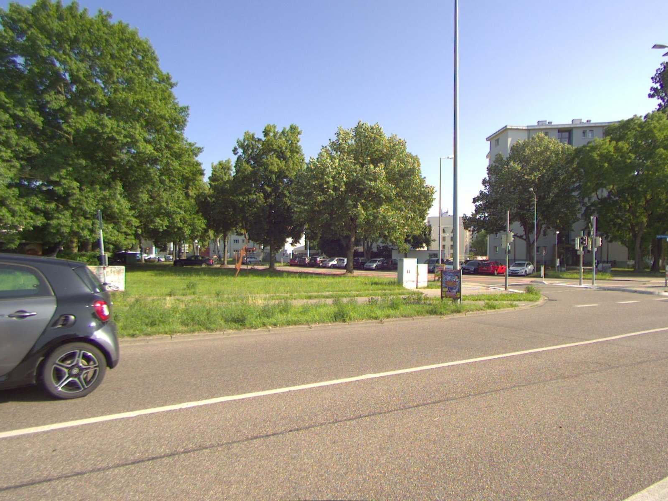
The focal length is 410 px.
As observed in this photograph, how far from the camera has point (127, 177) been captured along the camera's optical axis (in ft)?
119

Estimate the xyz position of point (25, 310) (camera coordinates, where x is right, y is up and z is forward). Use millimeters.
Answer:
(-3164, -589, 4209)

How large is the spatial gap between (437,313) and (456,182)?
4341mm

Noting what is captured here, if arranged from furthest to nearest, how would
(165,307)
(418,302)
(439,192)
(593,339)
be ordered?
(439,192) > (418,302) > (593,339) > (165,307)

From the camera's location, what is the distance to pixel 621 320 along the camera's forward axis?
33.1 feet

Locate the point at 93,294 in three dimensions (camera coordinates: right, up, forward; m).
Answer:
(-2.71, -0.48, 4.62)

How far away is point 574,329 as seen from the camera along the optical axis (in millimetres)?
8963

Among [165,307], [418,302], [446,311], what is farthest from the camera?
[418,302]

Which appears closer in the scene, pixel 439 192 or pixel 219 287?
pixel 219 287

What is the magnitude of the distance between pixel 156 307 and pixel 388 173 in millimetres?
28725

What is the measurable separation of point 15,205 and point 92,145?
6457 mm

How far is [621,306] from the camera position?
43.6 feet

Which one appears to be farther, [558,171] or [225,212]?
[558,171]

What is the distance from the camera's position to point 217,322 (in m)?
8.62

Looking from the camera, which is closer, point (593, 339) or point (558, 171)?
point (593, 339)

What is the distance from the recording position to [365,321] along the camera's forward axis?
9837 millimetres

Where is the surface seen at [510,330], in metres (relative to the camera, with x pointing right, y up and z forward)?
(3.80, -1.65, 8.83)

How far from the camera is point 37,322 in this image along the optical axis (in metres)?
4.22

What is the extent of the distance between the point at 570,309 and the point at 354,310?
6856 millimetres

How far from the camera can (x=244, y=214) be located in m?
38.3

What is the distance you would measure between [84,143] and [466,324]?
31192 millimetres

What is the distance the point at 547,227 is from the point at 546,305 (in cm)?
6330

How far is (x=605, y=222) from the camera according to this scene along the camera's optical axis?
51740 mm
